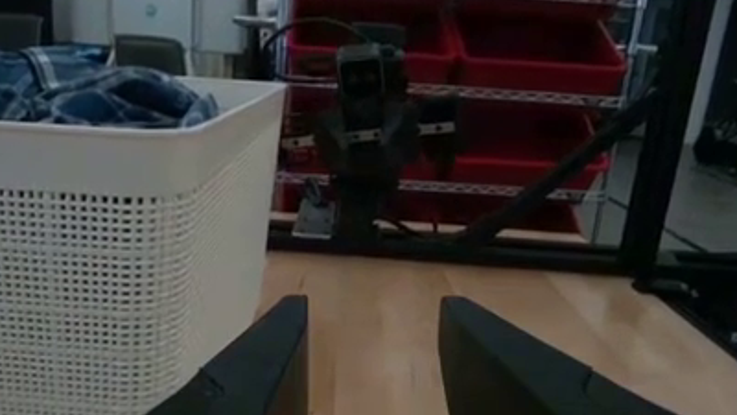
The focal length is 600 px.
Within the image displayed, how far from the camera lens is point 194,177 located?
0.728ft

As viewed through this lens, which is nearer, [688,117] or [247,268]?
[247,268]

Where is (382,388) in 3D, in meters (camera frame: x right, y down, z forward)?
(0.010, 0.143, 0.472)

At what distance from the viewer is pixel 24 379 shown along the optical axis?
0.227 metres

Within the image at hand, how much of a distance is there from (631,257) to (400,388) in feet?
1.453

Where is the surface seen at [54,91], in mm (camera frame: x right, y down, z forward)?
(-162, -60, 297)

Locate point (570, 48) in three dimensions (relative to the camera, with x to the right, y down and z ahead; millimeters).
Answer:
(758, -599, 2323)

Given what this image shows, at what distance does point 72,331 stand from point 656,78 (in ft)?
2.365

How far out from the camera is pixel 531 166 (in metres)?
2.110

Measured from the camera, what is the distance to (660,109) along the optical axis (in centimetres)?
74.4

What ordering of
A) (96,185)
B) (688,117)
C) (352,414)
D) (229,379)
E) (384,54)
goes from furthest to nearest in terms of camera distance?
(688,117)
(384,54)
(352,414)
(96,185)
(229,379)

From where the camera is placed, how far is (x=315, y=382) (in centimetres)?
46.8

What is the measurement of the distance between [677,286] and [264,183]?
558 mm

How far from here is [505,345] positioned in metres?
0.085

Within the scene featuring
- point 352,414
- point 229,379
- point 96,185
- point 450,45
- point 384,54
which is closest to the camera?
point 229,379

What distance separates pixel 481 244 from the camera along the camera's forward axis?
798 mm

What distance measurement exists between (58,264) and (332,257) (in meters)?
0.555

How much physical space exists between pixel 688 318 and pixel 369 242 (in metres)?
0.371

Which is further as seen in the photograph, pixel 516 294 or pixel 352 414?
pixel 516 294

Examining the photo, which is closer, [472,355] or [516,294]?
[472,355]

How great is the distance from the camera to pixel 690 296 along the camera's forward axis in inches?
29.62

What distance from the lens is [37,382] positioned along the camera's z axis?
0.228 metres

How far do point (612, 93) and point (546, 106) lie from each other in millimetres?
228
